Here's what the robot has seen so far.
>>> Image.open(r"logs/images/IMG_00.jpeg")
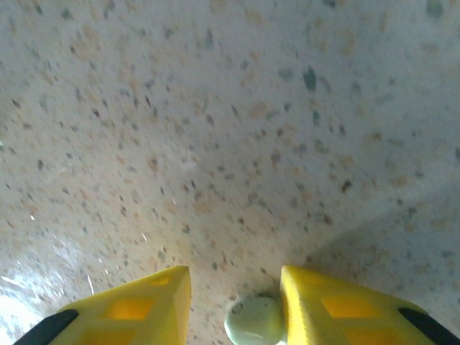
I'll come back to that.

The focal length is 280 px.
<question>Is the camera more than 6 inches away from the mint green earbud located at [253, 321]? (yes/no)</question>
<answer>no</answer>
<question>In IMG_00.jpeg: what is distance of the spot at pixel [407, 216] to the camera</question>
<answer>2.9 inches</answer>
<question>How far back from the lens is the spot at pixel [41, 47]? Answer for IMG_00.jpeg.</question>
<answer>3.2 inches</answer>
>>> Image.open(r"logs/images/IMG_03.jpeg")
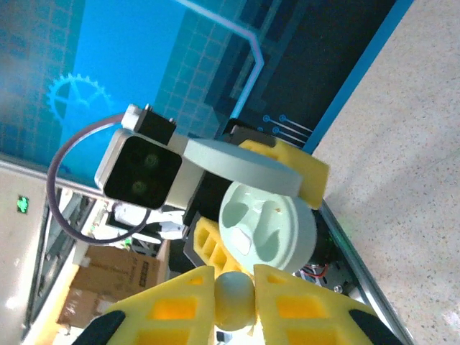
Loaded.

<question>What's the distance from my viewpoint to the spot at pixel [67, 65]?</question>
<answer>24.9 inches</answer>
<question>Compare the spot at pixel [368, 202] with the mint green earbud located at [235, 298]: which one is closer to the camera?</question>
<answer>the mint green earbud located at [235, 298]</answer>
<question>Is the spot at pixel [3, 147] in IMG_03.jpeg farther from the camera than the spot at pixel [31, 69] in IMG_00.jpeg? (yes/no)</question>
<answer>yes</answer>
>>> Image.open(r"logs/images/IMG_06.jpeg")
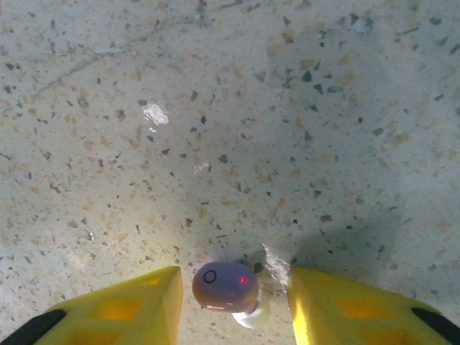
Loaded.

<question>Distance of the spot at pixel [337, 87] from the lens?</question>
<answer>2.8 inches</answer>
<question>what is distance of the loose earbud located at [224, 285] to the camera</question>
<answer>3.4 inches</answer>
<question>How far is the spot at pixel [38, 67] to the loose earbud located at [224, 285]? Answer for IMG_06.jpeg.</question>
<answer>3.7 inches</answer>
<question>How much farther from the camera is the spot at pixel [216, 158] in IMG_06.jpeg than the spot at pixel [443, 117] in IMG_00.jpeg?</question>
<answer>0.9 inches</answer>
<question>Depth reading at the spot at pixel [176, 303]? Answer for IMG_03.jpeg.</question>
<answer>2.8 inches</answer>
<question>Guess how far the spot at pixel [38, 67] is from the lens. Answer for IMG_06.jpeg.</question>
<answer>3.6 inches</answer>
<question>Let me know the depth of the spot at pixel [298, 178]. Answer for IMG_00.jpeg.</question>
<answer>3.1 inches</answer>
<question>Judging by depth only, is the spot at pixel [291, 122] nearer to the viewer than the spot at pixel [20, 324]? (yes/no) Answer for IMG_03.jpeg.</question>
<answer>yes</answer>
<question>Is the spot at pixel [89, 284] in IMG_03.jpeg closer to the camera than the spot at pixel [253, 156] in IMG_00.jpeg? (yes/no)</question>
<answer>no</answer>
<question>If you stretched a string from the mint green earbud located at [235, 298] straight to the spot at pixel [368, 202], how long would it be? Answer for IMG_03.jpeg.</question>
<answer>18.8 inches</answer>
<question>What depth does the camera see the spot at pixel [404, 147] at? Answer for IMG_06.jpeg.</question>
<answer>2.8 inches</answer>
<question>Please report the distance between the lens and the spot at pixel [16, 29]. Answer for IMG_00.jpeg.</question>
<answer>3.2 inches</answer>
